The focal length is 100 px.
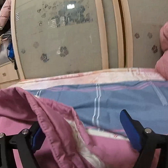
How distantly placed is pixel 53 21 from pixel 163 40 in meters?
0.86

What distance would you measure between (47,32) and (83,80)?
0.49 m

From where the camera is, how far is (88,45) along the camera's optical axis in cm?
70.5

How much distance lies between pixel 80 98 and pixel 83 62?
1.392 feet

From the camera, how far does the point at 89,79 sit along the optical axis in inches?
24.36

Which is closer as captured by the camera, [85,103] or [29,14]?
[85,103]

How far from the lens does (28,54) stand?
2.384 feet

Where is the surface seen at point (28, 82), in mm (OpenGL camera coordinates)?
(-469, 11, -725)

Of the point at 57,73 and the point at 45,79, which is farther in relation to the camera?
the point at 57,73

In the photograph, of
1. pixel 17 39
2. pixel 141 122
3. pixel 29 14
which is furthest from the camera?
pixel 17 39

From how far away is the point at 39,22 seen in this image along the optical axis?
24.20 inches

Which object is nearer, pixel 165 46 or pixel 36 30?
pixel 165 46

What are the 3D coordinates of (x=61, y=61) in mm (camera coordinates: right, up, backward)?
(-187, 181, -764)

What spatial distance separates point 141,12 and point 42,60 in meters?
0.96

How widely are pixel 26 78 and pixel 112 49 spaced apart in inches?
32.67

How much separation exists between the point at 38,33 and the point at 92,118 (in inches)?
29.93

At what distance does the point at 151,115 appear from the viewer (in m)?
0.26

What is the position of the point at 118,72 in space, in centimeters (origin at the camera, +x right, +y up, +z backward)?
(24.5, 8.2, -65.4)

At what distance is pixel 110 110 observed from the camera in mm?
329

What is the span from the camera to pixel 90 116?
30.2 cm

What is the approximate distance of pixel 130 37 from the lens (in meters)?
0.66

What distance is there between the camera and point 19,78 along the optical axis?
2.908 feet

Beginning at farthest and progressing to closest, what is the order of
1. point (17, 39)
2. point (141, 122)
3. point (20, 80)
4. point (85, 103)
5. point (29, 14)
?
point (20, 80), point (17, 39), point (29, 14), point (85, 103), point (141, 122)
